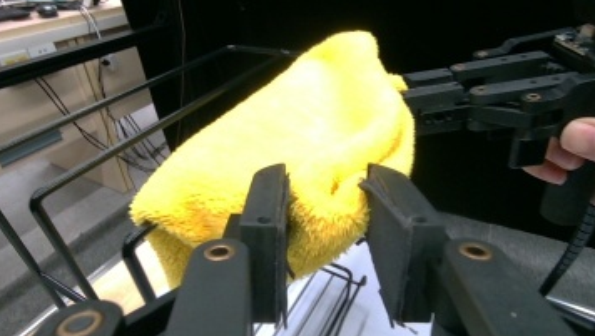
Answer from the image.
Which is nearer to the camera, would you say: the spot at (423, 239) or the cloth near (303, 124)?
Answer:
spot at (423, 239)
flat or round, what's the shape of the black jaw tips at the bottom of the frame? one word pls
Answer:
Flat
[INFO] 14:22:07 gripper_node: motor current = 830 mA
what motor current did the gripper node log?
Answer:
The gripper node logged a motor current of 830 mA.
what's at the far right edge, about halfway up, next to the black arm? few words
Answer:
A person's fingers
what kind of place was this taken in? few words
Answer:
Indoor lab or office workspace
